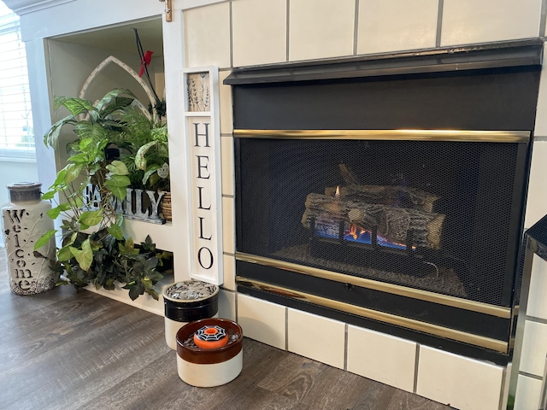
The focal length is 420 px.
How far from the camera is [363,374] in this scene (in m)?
1.30

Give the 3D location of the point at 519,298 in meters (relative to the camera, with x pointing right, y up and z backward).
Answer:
(0.58, -0.22, -0.99)

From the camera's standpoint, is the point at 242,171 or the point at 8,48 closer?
the point at 242,171

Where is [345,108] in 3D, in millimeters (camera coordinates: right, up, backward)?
(208, 276, -1199)

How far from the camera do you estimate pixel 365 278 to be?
1264mm

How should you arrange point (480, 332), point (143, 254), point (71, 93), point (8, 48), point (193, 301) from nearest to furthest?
point (480, 332)
point (193, 301)
point (143, 254)
point (71, 93)
point (8, 48)

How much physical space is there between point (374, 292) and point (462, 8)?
2.59 feet

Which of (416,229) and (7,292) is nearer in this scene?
(416,229)

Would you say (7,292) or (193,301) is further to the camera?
(7,292)

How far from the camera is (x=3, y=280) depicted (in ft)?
6.89

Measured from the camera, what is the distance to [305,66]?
4.07 ft

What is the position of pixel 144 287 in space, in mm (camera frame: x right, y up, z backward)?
(-510, -327, -1653)

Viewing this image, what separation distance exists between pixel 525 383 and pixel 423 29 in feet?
3.10

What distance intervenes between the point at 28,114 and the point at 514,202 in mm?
2678

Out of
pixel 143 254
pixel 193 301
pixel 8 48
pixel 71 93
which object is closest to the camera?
pixel 193 301

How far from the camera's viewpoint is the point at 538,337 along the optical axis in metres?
1.04

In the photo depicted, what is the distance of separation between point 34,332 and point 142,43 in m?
1.42

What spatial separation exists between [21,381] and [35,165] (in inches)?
66.7

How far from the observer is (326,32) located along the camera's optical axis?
120 centimetres

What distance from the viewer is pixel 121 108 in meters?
1.95

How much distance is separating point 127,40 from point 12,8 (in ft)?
1.85

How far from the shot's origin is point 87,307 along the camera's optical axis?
177cm

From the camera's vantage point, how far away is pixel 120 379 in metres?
1.28
